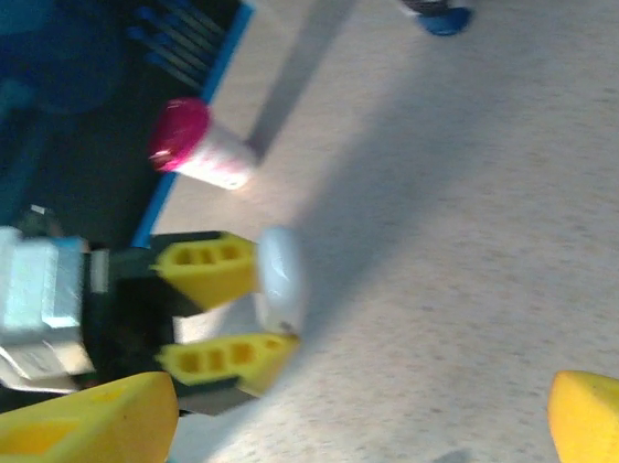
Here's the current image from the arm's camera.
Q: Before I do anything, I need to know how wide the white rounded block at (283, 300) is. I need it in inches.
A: Close to 0.9 in.
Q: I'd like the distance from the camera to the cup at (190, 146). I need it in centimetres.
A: Around 48.4 cm.
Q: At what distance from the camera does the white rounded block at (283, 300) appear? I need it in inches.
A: It's about 7.4 in away.
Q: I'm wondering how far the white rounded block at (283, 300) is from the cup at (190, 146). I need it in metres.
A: 0.356 m
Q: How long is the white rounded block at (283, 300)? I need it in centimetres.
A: 5.0 cm end to end.
